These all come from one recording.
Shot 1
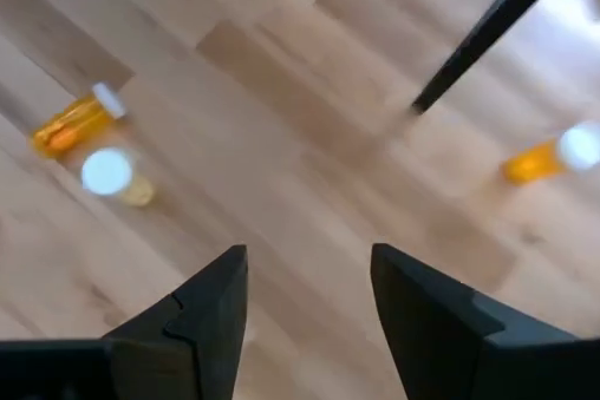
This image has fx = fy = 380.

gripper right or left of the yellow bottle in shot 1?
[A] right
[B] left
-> A
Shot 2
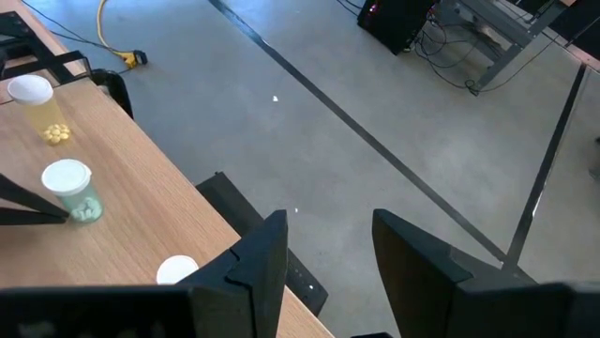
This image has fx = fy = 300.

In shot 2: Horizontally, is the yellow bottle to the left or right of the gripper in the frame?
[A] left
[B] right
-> A
